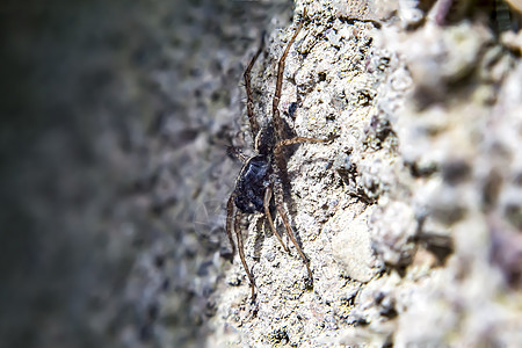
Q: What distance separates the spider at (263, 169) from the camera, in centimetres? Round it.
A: About 4 cm.
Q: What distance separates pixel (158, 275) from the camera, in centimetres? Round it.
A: About 5 cm.
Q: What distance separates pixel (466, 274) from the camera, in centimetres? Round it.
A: About 2 cm.
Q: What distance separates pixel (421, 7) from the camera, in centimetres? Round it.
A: About 2 cm.
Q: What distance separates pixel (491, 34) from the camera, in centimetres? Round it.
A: About 2 cm.
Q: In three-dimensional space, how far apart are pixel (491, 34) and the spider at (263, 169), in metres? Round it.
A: They're about 0.02 m apart.
